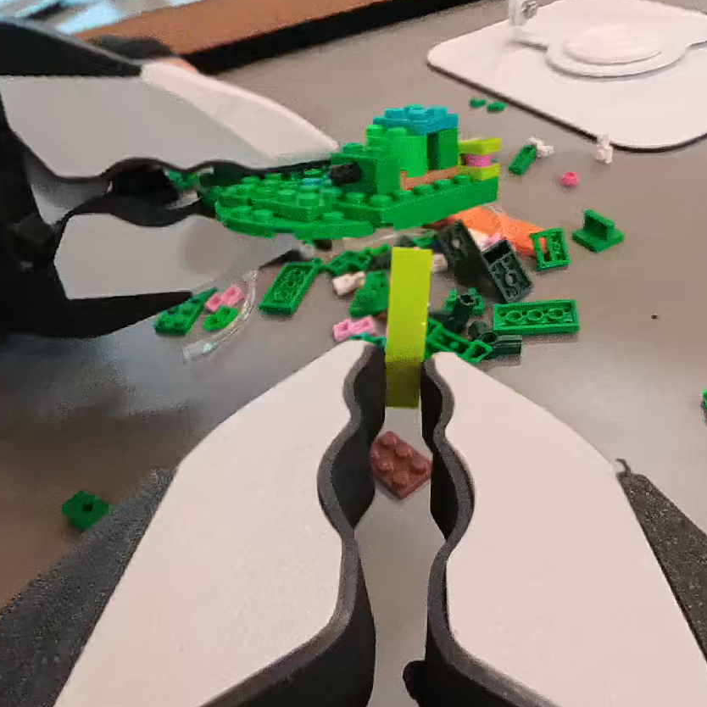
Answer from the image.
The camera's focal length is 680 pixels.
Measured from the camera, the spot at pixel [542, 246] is 29.5 cm away.
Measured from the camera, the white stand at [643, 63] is 41.7 cm away.
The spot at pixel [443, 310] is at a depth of 26.9 cm.
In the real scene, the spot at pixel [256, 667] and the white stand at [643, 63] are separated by 44.6 cm, point to point.
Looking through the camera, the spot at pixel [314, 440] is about 9.9 cm away.
